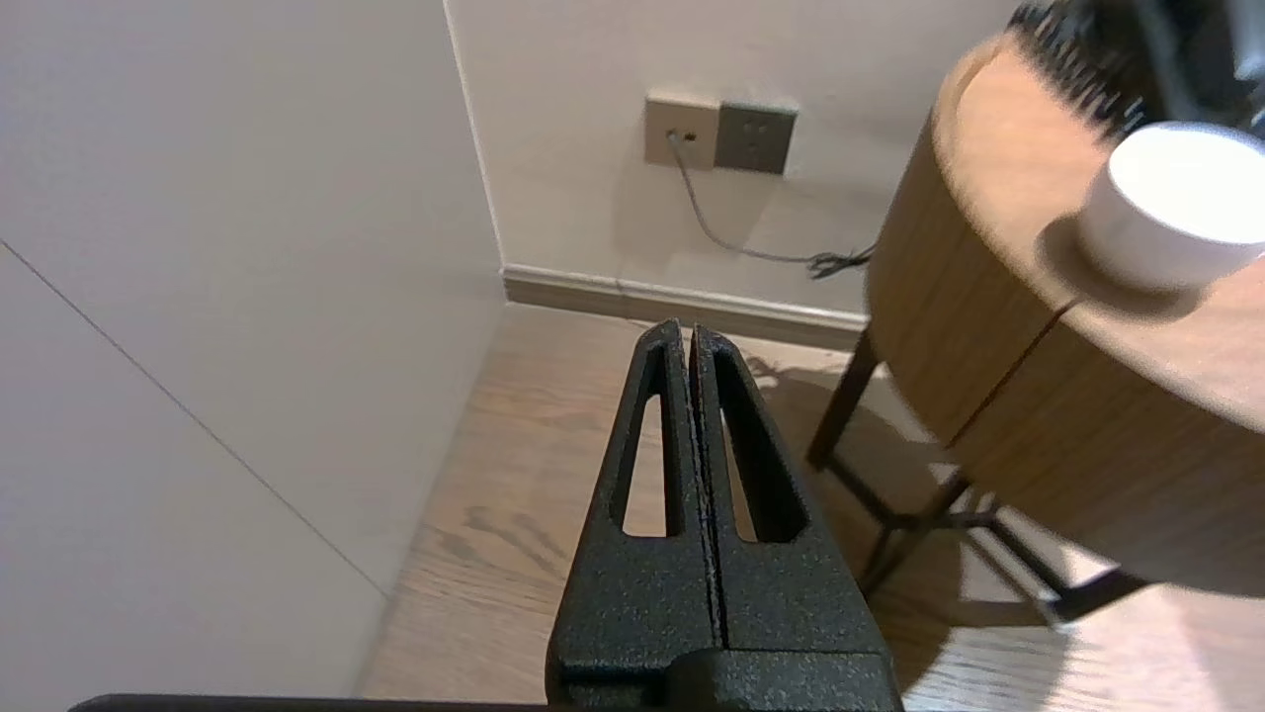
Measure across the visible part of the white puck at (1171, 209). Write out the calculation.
Actual size ≈ 8.5 cm
Edges: (1171, 122), (1171, 290)
Size in the image = 290 - 122 = 168 px
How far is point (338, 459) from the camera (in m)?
0.633
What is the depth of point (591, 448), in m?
0.913
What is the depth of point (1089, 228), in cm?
33.2
